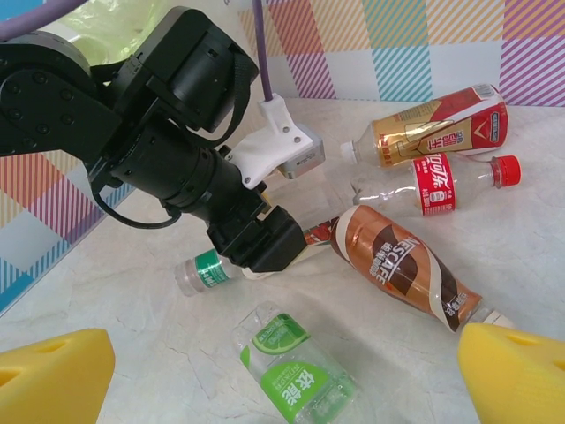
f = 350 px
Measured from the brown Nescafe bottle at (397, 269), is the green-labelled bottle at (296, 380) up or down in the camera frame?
down

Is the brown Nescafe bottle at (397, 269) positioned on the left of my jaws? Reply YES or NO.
NO.

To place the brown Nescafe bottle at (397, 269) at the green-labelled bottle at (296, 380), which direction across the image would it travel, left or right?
left

